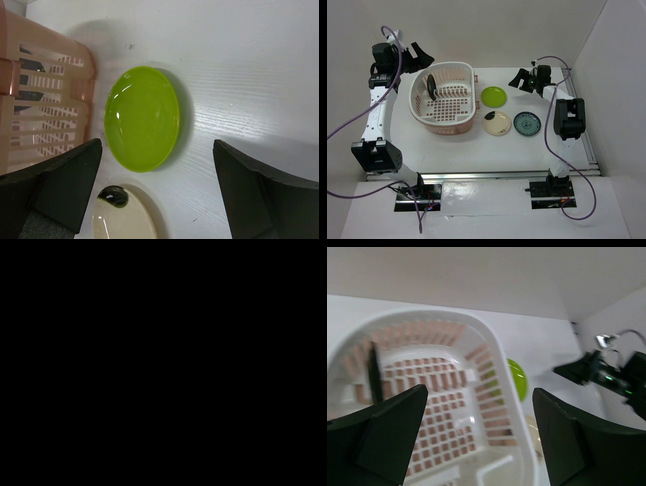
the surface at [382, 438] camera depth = 9 cm
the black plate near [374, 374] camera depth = 31 cm
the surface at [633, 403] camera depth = 46 cm
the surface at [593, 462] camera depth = 6 cm
